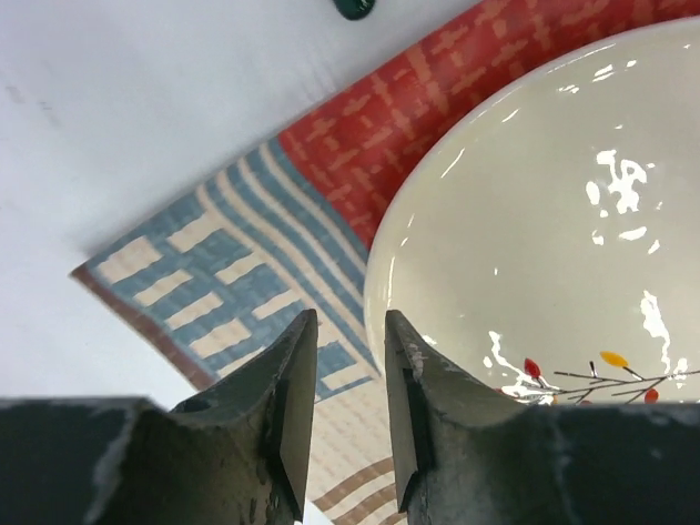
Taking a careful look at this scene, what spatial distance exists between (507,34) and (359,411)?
19.4cm

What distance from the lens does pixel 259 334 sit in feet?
0.707

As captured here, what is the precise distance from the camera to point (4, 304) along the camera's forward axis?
23.0 centimetres

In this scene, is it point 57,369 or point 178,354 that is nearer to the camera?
point 178,354

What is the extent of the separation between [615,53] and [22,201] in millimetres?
241

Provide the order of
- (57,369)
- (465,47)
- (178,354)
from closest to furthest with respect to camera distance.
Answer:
1. (465,47)
2. (178,354)
3. (57,369)

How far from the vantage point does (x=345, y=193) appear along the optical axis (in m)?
0.170

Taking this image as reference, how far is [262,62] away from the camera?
0.509 ft

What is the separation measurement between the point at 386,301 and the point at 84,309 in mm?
159

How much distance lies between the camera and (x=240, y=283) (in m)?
0.201

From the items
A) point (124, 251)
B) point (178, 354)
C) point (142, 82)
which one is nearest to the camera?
point (142, 82)

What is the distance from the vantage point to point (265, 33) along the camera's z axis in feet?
0.492

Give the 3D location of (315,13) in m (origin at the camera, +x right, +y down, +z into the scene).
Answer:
(-0.011, -0.083, 0.145)

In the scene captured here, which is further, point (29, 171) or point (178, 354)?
point (178, 354)

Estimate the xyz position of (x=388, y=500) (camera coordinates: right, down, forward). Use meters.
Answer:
(0.026, 0.159, 0.284)

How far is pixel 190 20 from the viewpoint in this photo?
0.152m

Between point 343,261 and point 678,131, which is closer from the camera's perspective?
point 678,131

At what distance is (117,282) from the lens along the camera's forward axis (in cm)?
20.0

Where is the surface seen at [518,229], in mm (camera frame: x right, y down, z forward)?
(66, -12, 167)

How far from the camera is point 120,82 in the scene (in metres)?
0.166

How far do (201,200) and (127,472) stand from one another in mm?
153

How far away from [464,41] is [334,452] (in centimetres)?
22.7

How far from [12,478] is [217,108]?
0.156 m
